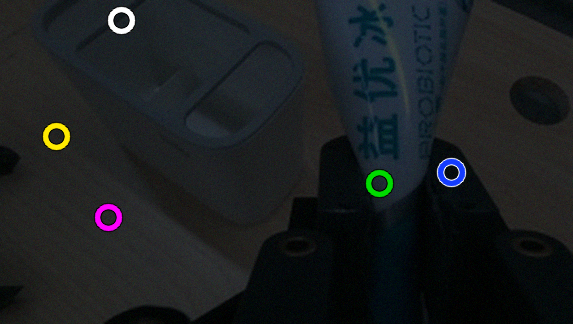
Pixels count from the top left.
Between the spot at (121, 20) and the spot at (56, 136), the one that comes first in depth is the spot at (121, 20).
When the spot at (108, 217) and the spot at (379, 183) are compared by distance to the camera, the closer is the spot at (379, 183).
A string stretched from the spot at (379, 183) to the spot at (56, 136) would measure 33.6 cm.
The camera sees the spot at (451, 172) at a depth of 8.6 cm.
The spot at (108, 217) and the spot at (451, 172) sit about 29.1 cm from each other.
